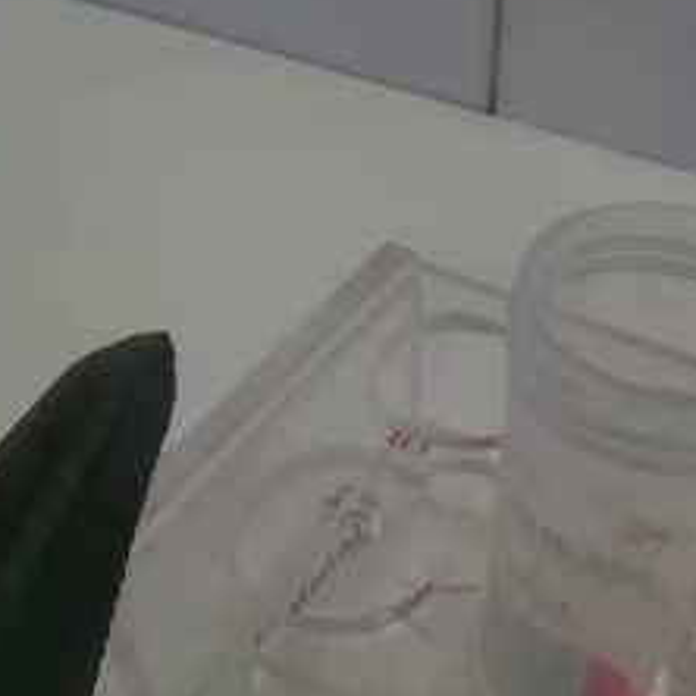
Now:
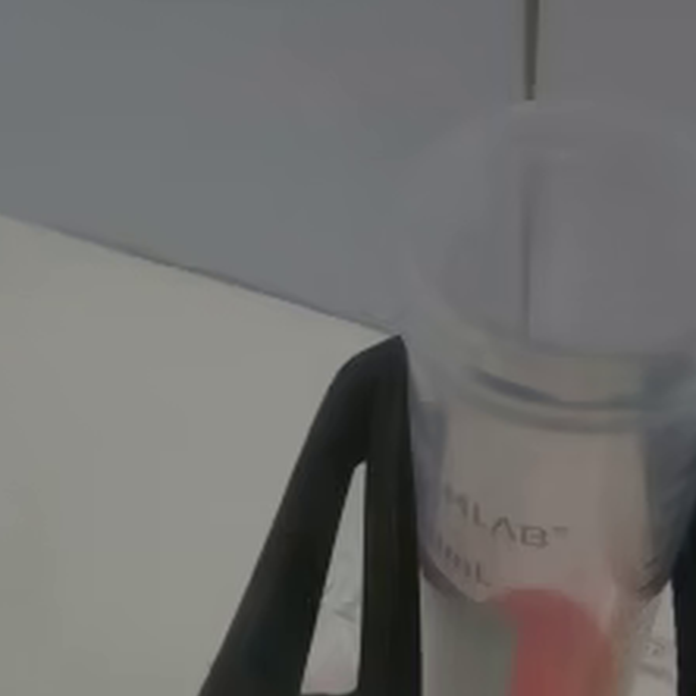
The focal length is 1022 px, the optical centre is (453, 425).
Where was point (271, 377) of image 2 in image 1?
[49, 108]
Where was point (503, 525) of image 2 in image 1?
moved
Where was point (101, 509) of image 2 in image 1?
out of view
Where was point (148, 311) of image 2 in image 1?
out of view
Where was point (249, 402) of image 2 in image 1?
[17, 136]
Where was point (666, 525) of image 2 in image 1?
on the gripper
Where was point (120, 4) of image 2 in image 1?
out of view
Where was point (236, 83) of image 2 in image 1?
out of view
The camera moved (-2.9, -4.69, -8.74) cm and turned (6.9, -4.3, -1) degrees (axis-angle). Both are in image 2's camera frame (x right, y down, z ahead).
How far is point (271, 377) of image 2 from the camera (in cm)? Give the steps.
Same point in image 1: (49, 108)
Lens distortion: small
With the camera's turn undone = (49, 108) rotated by (-6.9, 4.3, 1) degrees = (150, 239)
Shift in y = 239 − 377 = -138 px
Pixels from centre = 239 − 425 = -186 px
Depth = (focal length × move down − pixels from centre × move ahead) ÷ shift = (1022 × (-4.69) − (-186) × (-8.74)) ÷ (-138) = (-4793.18 − 1625.64) ÷ (-138) = -6418.82 ÷ (-138) = 46.5 cm
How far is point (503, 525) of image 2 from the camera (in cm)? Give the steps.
Same point in image 1: it moved, so can't triangulate
Estimated depth ≈ 10.0 cm
